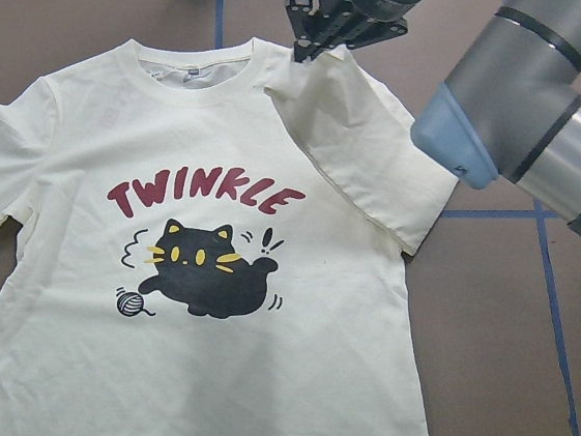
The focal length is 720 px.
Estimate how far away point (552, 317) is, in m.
0.854
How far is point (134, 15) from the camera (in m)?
1.010
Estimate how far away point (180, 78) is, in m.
0.964
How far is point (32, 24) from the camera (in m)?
0.995
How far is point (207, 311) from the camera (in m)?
0.849
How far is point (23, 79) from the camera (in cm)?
96.9
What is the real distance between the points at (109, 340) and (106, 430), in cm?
10.4
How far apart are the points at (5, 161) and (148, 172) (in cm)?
18.0
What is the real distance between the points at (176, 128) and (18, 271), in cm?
27.1
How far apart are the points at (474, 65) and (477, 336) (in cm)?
41.1
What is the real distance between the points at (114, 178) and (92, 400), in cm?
28.3
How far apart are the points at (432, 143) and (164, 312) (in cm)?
41.5
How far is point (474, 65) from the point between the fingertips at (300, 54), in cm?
24.9
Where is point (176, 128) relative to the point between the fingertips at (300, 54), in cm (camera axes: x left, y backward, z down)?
14.1, -20.7, 2.5
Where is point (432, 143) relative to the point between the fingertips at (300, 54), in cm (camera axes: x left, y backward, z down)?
-7.7, 20.0, 13.2
